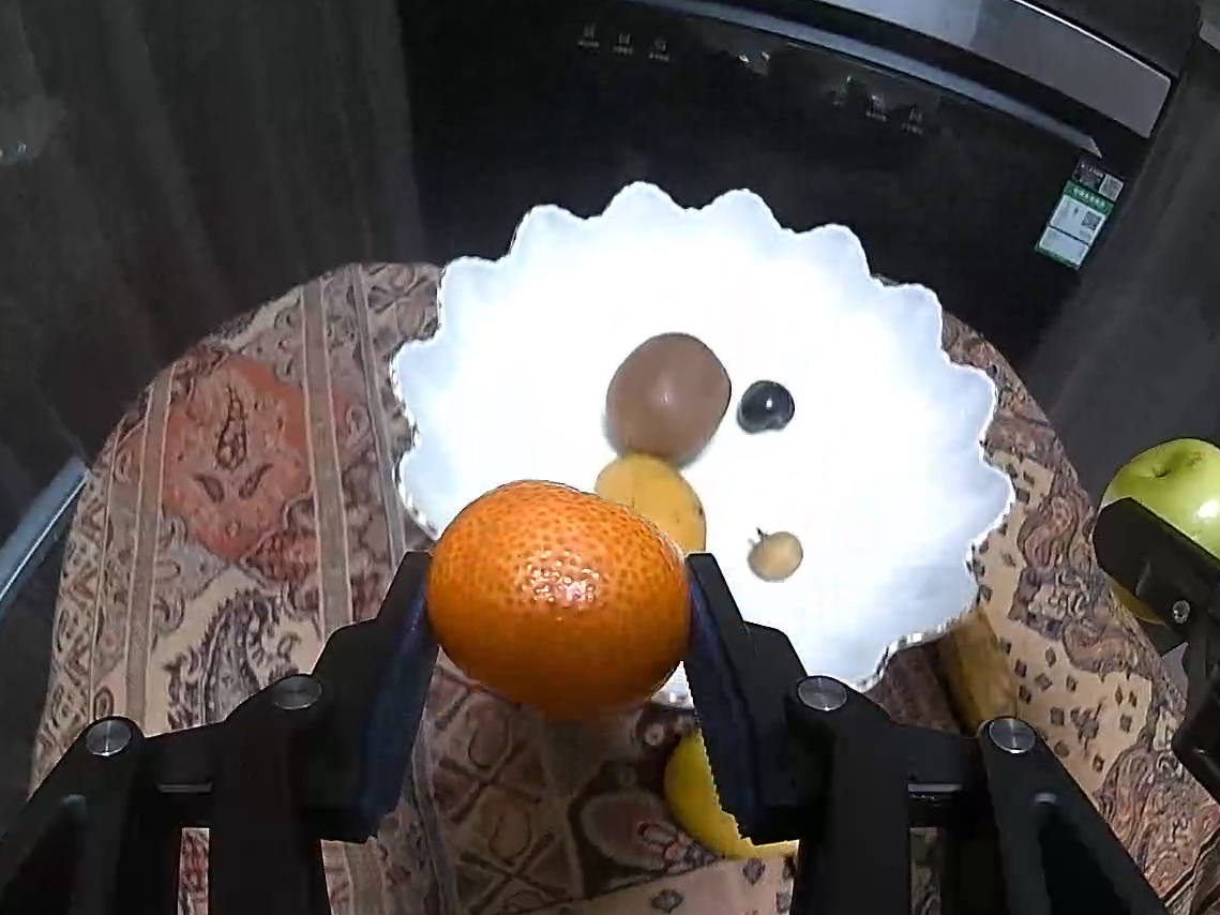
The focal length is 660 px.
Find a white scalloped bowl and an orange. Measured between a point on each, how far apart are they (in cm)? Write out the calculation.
White scalloped bowl: at (877, 475), depth: about 31.3 cm
Orange: at (556, 595), depth: about 9.5 cm
Gap in the image plane: about 16.7 cm
Depth gap = 31.3 - 9.5 = 21.8 cm
Total distance = sqrt(gap in the image plane^2 + depth gap^2) = sqrt(16.7^2 + 21.8^2) = 27.5 cm
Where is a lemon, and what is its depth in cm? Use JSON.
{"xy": [687, 779], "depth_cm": 20.6}
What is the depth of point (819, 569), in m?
0.290
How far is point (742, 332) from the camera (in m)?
0.370
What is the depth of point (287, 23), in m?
0.426
